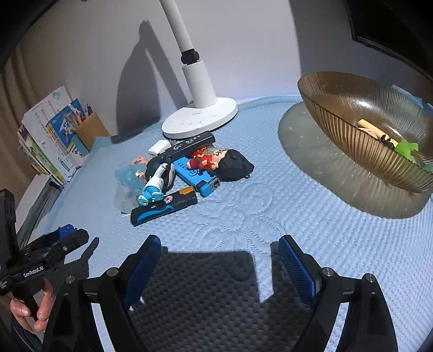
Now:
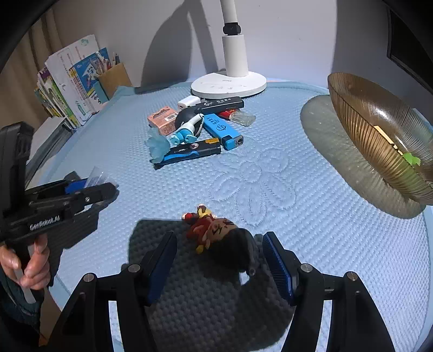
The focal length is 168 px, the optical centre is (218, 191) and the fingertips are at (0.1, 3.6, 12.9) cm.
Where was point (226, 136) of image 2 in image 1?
[201, 182]
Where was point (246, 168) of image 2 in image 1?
[227, 215]
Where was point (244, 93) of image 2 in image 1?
[215, 123]
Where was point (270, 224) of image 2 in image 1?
[261, 275]
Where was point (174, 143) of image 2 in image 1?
[144, 203]
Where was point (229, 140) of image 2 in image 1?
[204, 185]
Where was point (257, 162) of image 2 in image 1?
[238, 204]
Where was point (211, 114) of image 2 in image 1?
[182, 158]
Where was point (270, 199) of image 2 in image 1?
[258, 247]
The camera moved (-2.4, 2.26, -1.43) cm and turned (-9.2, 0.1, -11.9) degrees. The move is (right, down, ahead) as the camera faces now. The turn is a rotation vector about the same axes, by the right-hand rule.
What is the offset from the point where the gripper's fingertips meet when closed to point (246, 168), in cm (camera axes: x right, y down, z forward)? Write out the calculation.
Match in image 1: (227, 215)
Lens distortion: small
Corrected for the turn = (227, 215) rotated by (9.2, -0.1, 11.9) degrees = (224, 189)
Disparity in x = 224 − 246 = -22 px
Pixels from centre = 224 − 218 = 6 px
Depth = (focal length × move right − pixels from centre × move ahead) ÷ disparity = (168 × (-2.4) − 6 × (-1.43)) ÷ (-22) = (-403.2 − (-8.58)) ÷ (-22) = -394.62 ÷ (-22) = 17.9 cm
Right of the camera = (x − centre x) × depth ÷ focal length = (246 − 218) × 17.9 ÷ 168 = 3.0 cm
Down from the camera = (y − centre y) × depth ÷ focal length = (168 − 191) × 17.9 ÷ 168 = -2.5 cm
From the fingertips = (right, down, depth) − fingertips = (3.0, -2.5, 17.9) − (0.1, 3.6, 12.9) = (2.9, -6.1, 5.0) cm
Would the fingertips close on that exact spot? no
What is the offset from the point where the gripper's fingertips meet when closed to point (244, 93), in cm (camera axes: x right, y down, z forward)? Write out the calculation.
Match in image 1: (215, 123)
Lens distortion: too large to triangulate
Estimated depth ≈ 25.1 cm
Right of the camera ≈ 4.5 cm
Down from the camera ≈ -17.1 cm
From the fingertips = (right, down, depth) − fingertips = (4.5, -17.1, 25.1) − (0.1, 3.6, 12.9) = (4.4, -20.7, 12.2) cm
Would the fingertips close on that exact spot? no
